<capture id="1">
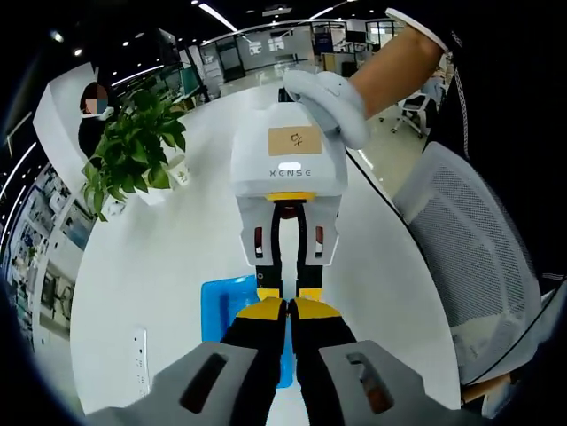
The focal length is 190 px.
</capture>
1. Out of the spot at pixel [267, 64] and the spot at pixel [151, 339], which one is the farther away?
The spot at pixel [267, 64]
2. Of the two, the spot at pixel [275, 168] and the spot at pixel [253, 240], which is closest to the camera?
The spot at pixel [275, 168]
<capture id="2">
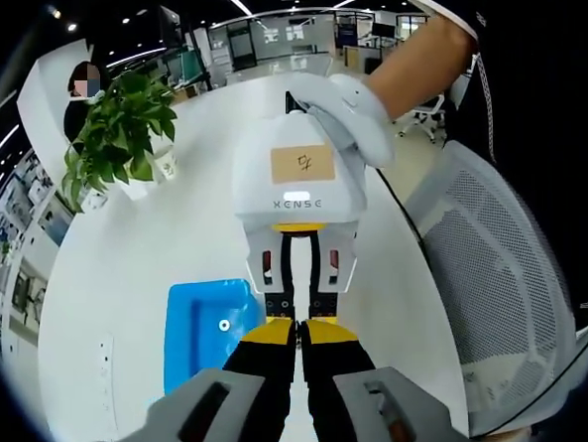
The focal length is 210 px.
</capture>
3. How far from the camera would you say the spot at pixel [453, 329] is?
Roughly 228 millimetres
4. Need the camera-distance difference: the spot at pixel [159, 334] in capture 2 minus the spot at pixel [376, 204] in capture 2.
Roughly -113 millimetres
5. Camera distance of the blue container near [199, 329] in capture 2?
Roughly 252 millimetres
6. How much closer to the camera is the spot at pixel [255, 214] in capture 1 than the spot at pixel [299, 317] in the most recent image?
104 millimetres
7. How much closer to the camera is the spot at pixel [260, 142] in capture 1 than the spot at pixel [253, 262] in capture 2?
73 millimetres
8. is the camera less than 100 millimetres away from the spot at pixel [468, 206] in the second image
No
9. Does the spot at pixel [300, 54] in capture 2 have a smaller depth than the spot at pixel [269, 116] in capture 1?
No
